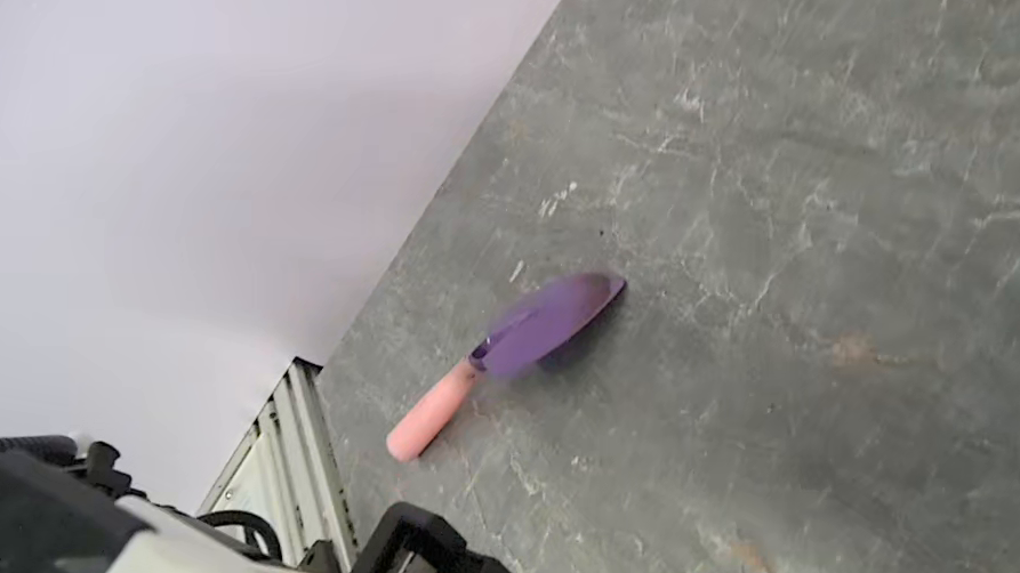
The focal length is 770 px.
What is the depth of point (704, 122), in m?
0.465
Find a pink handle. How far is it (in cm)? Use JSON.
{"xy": [424, 421], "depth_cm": 53.3}
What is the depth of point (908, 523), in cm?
31.0
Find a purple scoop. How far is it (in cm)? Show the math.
Pixel: (569, 303)
Endpoints: (476, 367), (609, 275)
Size in pixels = √((609 − 476)² + (367 − 275)²) = 162 px
Real size ≈ 10.0 cm
Depth = focal length × real size ÷ size in pixels = 770 × 10.0 ÷ 162 = 47.5 cm
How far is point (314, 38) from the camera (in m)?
0.592
